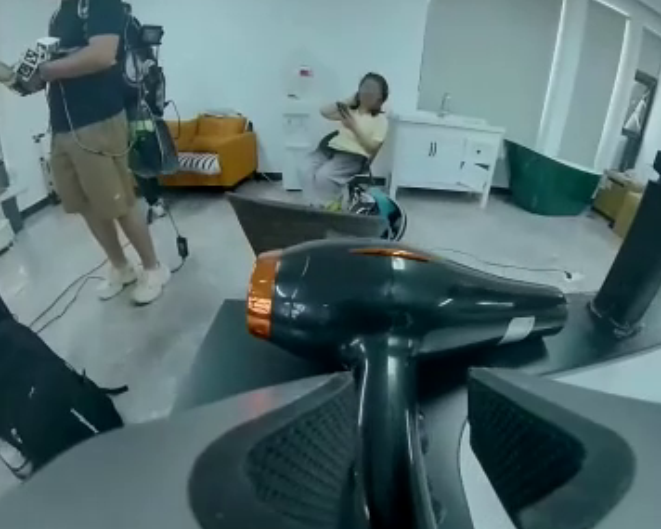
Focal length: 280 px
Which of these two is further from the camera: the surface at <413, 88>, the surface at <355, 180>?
The surface at <413, 88>.
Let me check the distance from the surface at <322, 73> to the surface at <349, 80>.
About 1 ft.
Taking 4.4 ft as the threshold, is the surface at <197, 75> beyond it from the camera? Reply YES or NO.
YES.
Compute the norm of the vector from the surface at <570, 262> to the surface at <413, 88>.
About 7 ft.
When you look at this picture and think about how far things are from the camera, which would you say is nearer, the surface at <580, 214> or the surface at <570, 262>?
The surface at <570, 262>.
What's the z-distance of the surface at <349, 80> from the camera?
About 8 ft.
